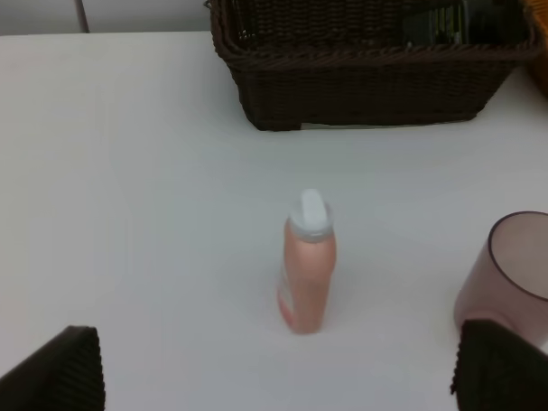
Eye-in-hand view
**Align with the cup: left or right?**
Right.

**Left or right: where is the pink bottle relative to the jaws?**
Right.

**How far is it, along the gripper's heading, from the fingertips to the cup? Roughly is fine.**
About 23 cm.

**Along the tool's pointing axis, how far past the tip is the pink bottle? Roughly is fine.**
About 20 cm.

